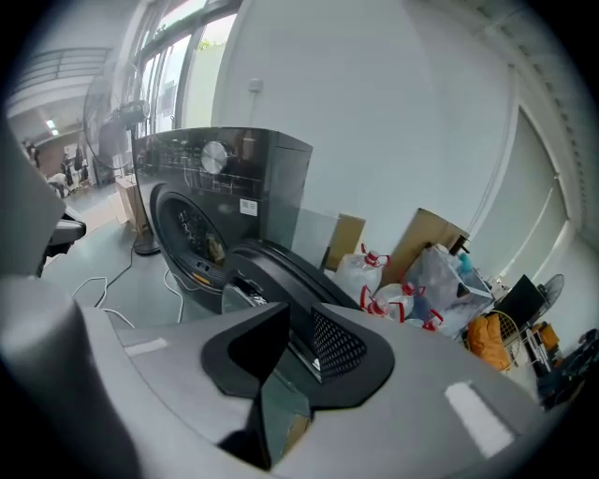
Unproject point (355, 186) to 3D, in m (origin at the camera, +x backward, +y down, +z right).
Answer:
(-0.871, -0.336, 0.361)

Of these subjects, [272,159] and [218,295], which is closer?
[272,159]

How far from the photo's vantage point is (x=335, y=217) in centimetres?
82.5

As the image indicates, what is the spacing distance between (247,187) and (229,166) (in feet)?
0.18

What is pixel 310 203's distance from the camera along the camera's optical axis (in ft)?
3.26

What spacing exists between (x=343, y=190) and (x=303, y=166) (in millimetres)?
441

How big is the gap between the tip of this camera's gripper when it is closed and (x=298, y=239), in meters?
0.84

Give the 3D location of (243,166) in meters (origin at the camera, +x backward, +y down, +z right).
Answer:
(-0.242, -0.136, -0.108)

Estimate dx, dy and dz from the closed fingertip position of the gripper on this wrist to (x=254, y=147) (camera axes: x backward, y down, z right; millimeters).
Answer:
(-118, -217, -77)

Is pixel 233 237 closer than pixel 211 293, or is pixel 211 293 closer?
pixel 233 237

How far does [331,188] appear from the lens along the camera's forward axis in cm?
91.2

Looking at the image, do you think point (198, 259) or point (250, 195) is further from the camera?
point (198, 259)

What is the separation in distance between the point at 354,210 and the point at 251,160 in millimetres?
855

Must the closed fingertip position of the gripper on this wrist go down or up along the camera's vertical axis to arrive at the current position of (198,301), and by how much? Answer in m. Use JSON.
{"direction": "down", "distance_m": 0.334}

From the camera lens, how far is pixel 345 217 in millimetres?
961

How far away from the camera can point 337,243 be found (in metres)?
1.06

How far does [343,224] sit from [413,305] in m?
0.72

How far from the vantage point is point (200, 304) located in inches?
27.22

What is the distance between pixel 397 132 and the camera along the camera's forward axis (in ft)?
2.09

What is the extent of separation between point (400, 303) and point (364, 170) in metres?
0.77

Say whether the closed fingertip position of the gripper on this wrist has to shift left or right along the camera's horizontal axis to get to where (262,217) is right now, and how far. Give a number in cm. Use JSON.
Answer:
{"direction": "left", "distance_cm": 7.7}

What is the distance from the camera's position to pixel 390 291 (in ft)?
2.52

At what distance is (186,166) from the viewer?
0.26 m

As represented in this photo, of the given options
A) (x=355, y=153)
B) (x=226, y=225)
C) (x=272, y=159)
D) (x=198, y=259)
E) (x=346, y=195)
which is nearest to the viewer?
(x=272, y=159)

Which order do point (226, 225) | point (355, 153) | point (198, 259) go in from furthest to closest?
point (355, 153), point (198, 259), point (226, 225)

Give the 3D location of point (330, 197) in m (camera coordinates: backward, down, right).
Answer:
(-0.942, -0.273, 0.209)

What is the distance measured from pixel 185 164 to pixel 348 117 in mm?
883
